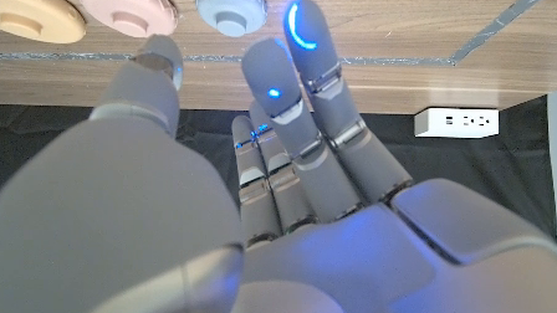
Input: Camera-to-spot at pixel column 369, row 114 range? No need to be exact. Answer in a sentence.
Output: The distance between the camera and the spot at pixel column 369, row 114 comes out to 614 mm.
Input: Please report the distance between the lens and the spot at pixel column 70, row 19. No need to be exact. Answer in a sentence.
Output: The spot at pixel column 70, row 19 is at a depth of 275 mm.
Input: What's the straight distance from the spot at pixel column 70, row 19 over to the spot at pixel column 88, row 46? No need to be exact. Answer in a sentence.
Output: A string stretched from the spot at pixel column 70, row 19 to the spot at pixel column 88, row 46 would measure 94 mm.
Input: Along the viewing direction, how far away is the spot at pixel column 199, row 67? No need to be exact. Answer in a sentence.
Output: The spot at pixel column 199, row 67 appears at a camera distance of 409 mm.
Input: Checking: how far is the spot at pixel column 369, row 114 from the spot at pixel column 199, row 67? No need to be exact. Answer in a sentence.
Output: The real-world distance between the spot at pixel column 369, row 114 and the spot at pixel column 199, row 67 is approximately 380 mm.
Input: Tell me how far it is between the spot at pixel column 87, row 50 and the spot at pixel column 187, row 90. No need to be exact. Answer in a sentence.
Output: In the real scene, the spot at pixel column 87, row 50 and the spot at pixel column 187, row 90 are separated by 158 mm, point to point.
